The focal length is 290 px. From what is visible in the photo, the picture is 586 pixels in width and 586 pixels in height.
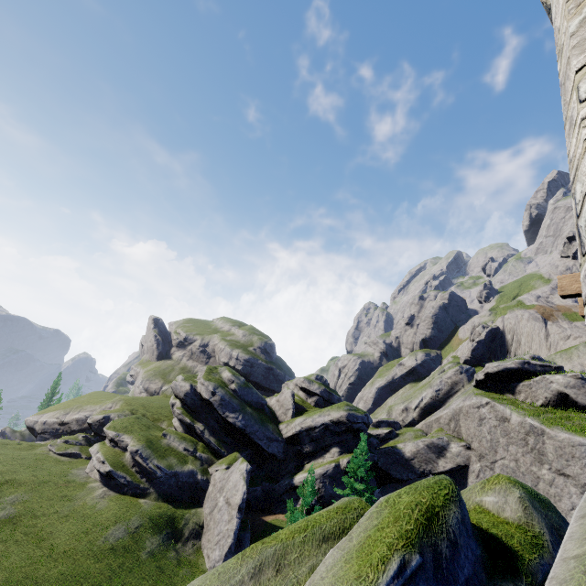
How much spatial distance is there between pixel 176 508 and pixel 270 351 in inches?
1688

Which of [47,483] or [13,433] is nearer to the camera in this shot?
[47,483]

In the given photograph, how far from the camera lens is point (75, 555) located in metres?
23.5

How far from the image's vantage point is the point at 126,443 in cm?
3522

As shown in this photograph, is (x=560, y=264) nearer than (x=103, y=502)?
No

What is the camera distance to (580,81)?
75.4 inches

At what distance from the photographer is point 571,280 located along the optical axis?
7035 millimetres

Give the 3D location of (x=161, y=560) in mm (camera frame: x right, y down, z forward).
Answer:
(-11652, 23751, 25984)

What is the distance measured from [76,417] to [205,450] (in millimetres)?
24298

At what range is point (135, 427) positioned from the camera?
37750 millimetres

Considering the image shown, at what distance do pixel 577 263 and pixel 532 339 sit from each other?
38669 mm

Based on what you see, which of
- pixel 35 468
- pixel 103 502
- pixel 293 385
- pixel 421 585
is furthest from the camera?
pixel 293 385

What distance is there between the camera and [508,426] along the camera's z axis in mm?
33281

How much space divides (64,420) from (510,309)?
88461 millimetres

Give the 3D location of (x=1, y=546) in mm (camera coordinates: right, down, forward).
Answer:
(-22208, 19279, 22312)

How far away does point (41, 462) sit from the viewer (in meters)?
34.6

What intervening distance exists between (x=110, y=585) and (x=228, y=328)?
58212mm

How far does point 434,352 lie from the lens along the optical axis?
7550cm

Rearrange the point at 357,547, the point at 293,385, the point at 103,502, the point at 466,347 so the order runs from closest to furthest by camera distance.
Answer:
the point at 357,547 → the point at 103,502 → the point at 293,385 → the point at 466,347

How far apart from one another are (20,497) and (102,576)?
12075mm

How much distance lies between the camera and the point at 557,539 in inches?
179

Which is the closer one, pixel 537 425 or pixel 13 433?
pixel 537 425

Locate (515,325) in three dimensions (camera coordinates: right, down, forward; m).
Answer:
(45.97, 6.73, 60.66)
